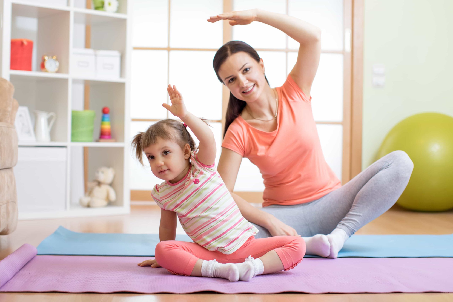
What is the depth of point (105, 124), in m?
2.535
